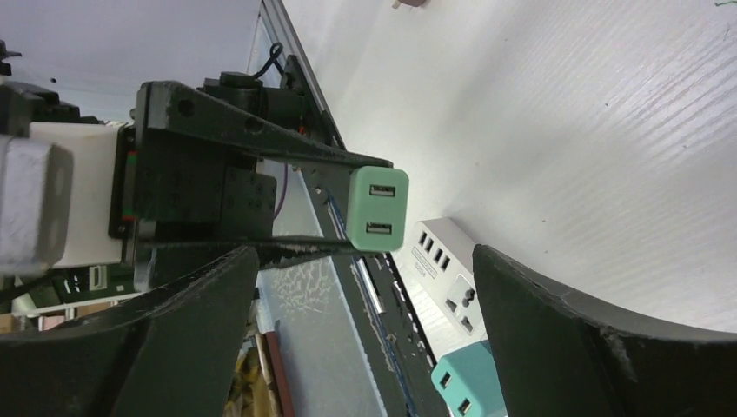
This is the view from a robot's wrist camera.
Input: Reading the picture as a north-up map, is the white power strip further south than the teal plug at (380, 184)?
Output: Yes.
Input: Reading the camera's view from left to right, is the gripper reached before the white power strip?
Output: Yes.
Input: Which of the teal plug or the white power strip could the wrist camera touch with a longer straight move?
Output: The white power strip.
